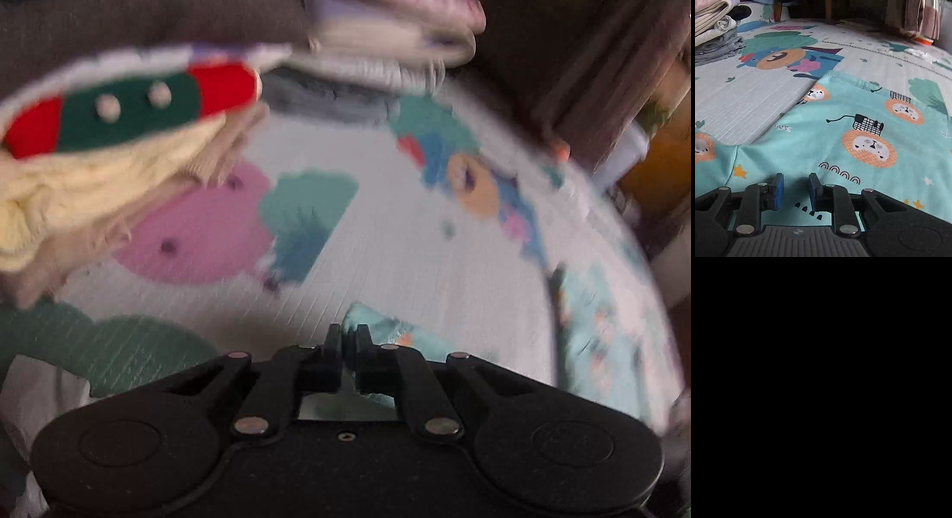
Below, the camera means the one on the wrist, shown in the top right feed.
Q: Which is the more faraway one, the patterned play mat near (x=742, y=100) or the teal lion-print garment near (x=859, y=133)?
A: The patterned play mat, I'd say.
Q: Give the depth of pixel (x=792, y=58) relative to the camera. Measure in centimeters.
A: About 43 cm from the camera.
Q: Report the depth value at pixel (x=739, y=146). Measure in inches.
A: Estimated at 7 in.
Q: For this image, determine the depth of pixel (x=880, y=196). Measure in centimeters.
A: Maybe 8 cm.
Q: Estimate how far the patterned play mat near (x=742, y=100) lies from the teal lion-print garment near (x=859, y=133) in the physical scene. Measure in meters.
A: My estimate is 0.20 m.
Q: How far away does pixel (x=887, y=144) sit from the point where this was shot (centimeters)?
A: It's about 22 cm away.
